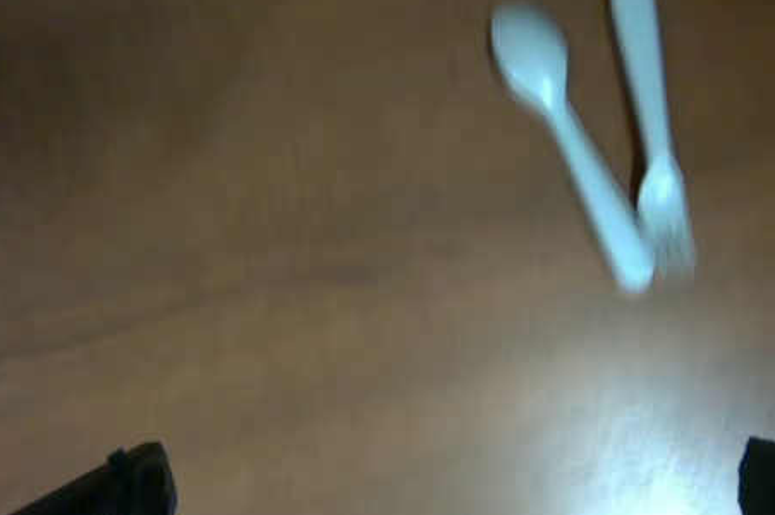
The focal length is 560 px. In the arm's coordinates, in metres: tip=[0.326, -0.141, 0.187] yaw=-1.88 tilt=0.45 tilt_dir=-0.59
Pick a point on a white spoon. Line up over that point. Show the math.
White spoon: at (528, 43)
Going straight down, the gripper lands at: (393, 337)
Error right in the picture ~ 0.066 m
Error up in the picture ~ 0.150 m
Picture right, in the arm's axes = (cos(yaw), sin(yaw)) = (cos(-1.88), sin(-1.88)) = (-0.304, -0.953)
Picture up, in the arm's axes = (-sin(yaw), cos(yaw)) = (0.953, -0.304)
Move = error right * picture right + error up * picture up = 0.066 * (-0.304, -0.953) + 0.150 * (0.953, -0.304) = (0.123, -0.108) m
Goal = tip + move = (0.326, -0.141) + (0.123, -0.108) = (0.449, -0.249) m
Distance to move = sqrt(0.123**2 + (-0.108)**2) = 0.164 m
Lined up before the move (within 0.02 m)? 0.164 >= 0.02, so no
